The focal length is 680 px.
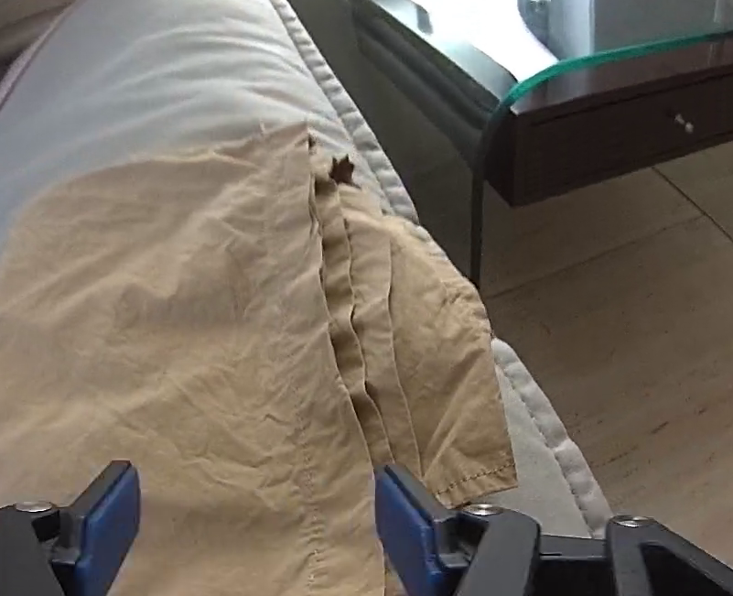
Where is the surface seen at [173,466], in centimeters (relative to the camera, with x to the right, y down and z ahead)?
(-6.5, 5.7, 22.1)

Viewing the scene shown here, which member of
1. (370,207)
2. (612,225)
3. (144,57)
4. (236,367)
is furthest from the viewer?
(612,225)

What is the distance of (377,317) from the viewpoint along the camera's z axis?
0.784 ft

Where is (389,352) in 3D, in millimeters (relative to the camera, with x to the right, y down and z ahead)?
(8, 18, 229)

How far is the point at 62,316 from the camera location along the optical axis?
276mm

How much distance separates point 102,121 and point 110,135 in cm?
2.3

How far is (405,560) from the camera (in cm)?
10.6

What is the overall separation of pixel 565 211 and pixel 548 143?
1.665ft

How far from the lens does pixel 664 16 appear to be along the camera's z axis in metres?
0.58

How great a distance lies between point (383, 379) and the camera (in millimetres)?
225

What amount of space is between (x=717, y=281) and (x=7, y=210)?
924 millimetres

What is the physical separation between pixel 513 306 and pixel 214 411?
0.73 metres

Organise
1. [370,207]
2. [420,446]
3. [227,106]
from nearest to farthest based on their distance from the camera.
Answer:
[420,446]
[370,207]
[227,106]

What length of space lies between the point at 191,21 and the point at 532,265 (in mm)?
627

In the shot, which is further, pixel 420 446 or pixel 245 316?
pixel 245 316

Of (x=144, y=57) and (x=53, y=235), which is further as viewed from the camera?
(x=144, y=57)

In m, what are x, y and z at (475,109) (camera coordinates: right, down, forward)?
(0.093, -0.156, 0.550)

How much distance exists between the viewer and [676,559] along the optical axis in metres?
0.08

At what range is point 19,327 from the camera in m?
0.28

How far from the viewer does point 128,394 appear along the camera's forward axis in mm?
246

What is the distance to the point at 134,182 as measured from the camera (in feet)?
1.08

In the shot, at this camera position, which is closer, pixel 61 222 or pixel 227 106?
pixel 61 222

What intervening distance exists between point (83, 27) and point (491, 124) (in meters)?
0.38
